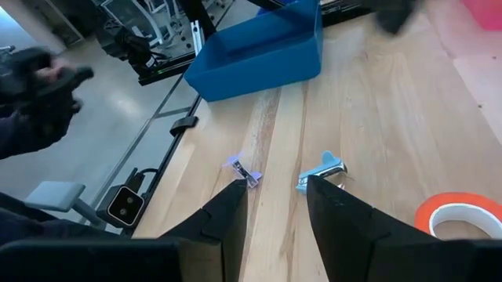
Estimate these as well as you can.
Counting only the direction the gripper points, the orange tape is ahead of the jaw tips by 6.3cm.
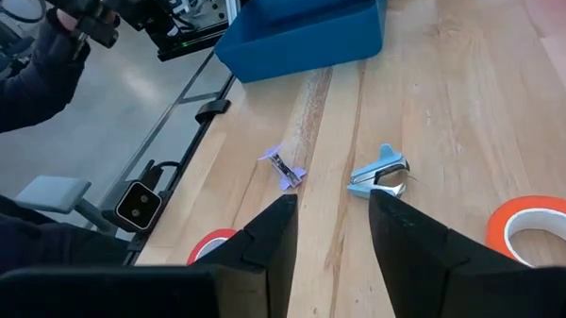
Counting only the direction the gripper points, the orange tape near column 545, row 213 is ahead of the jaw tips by 6.8cm.
